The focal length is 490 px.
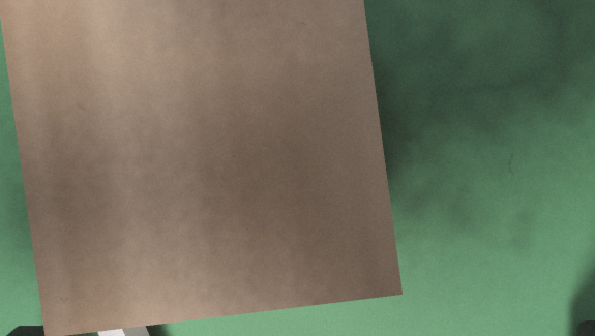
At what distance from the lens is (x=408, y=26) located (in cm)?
8.4

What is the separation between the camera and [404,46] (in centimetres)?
8.4

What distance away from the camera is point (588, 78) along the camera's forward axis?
0.268 feet

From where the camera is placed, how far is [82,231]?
0.051m

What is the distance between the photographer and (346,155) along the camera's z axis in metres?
0.049

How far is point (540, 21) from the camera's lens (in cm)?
8.2

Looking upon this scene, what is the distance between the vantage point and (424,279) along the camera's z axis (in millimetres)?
85

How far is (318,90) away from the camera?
0.160 feet

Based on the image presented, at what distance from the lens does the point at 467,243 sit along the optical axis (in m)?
0.084
